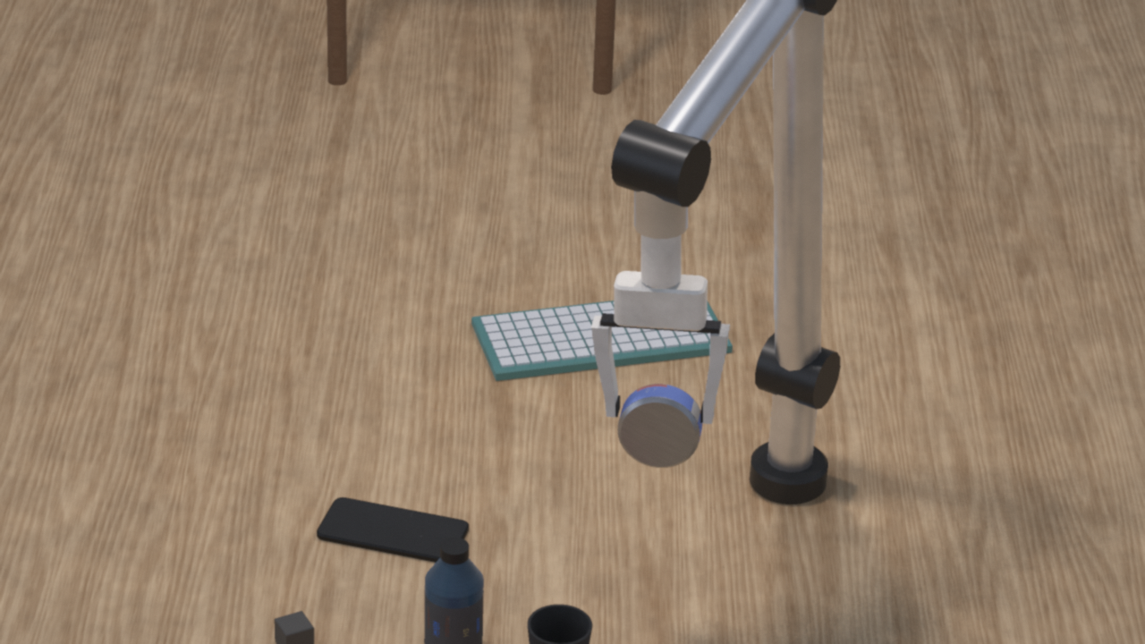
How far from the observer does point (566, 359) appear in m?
3.54

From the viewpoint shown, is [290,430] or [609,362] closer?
[609,362]

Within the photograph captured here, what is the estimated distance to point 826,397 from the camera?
3277 millimetres

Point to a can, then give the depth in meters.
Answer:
[659, 426], 2.954 meters

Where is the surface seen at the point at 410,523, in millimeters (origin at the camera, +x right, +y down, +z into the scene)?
(-183, 227, 3259)

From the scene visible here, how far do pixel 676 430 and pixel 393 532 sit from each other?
0.44 meters

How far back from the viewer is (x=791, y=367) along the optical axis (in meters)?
3.24

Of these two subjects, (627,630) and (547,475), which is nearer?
(627,630)

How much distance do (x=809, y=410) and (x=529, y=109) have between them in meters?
0.97

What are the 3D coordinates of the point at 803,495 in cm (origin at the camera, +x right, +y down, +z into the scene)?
(26.5, 19.8, 331.8)

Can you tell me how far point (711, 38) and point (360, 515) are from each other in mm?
1296

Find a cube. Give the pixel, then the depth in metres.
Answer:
[293, 630], 3.055 metres

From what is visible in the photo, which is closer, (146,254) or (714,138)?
(146,254)

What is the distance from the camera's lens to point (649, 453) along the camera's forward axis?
2972mm

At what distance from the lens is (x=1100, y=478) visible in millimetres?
3391

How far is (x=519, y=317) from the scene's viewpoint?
3.61 m

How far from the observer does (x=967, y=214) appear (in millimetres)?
3895

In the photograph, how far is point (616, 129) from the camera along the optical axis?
4.06 meters

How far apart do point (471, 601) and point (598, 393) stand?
55.2 cm
